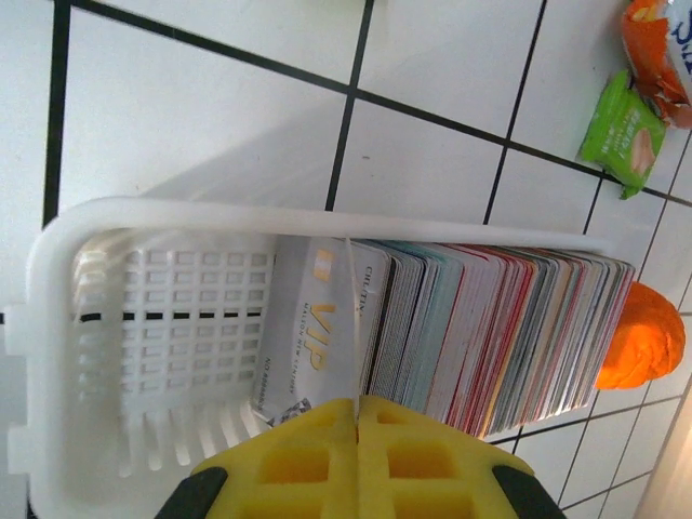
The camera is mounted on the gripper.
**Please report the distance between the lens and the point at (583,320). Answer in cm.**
It's about 21.1 cm away.

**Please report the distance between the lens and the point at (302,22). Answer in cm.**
It's about 15.7 cm away.

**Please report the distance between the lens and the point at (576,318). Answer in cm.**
It's about 20.7 cm away.

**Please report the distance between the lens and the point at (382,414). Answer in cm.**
It's about 8.1 cm away.

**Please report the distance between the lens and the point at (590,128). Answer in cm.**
It's about 25.6 cm away.

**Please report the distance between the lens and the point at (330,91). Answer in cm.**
It's about 17.1 cm away.

